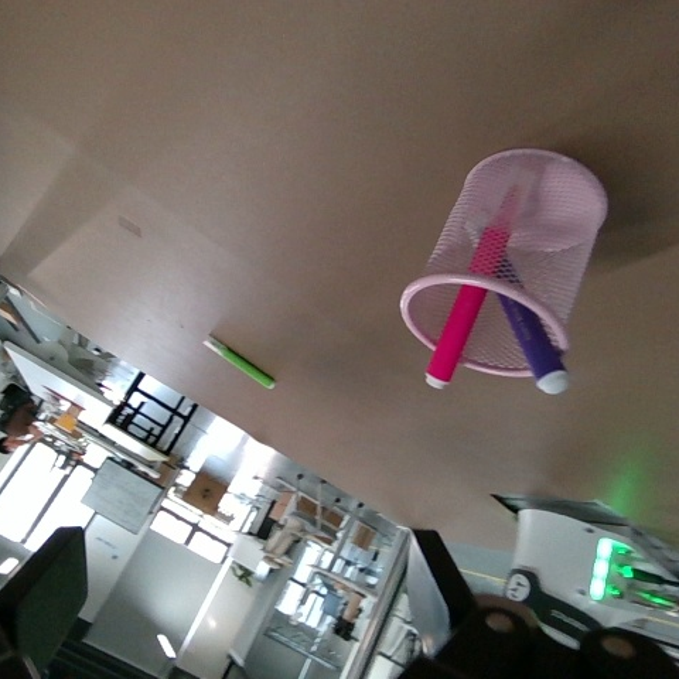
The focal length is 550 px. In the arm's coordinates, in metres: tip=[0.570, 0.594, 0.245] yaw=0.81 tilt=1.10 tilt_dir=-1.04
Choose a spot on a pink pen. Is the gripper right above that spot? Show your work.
Pink pen: at (488, 258)
Going straight down, the gripper lands at: (508, 36)
Offset right in the picture ≈ 0.036 m (as if seen from straight overhead; perspective puts the point's pixel left of the landing spot)
Offset up in the picture ≈ -0.064 m
Picture right, in the arm's axes = (cos(yaw), sin(yaw)) = (cos(0.81), sin(0.81)) = (0.689, 0.724)
Picture up, in the arm's axes = (-sin(yaw), cos(yaw)) = (-0.724, 0.689)
Move = offset right × picture right + offset up × picture up = 0.036 × (0.689, 0.724) + (-0.064) × (-0.724, 0.689) = (0.071, -0.018) m
Goal = tip + move = (0.570, 0.594) + (0.071, -0.018) = (0.641, 0.576) m
Distance to move = √(0.071² + (-0.018)²) = 0.073 m
Lined up (within 0.02 m)? 0.073 ≥ 0.02, so no
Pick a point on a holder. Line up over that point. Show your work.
Holder: at (555, 227)
Going straight down, the gripper lands at: (508, 36)
Offset right in the picture ≈ 0.062 m
Offset up in the picture ≈ -0.065 m
Picture right, in the arm's axes = (cos(yaw), sin(yaw)) = (cos(0.81), sin(0.81)) = (0.689, 0.724)
Picture up, in the arm's axes = (-sin(yaw), cos(yaw)) = (-0.724, 0.689)
Move = offset right × picture right + offset up × picture up = 0.062 × (0.689, 0.724) + (-0.065) × (-0.724, 0.689) = (0.090, 0.000) m
Goal = tip + move = (0.570, 0.594) + (0.090, 0.000) = (0.660, 0.594) m
Distance to move = √(0.090² + 0.000²) = 0.090 m
Lined up before the move (within 0.02 m)? 0.090 ≥ 0.02, so no
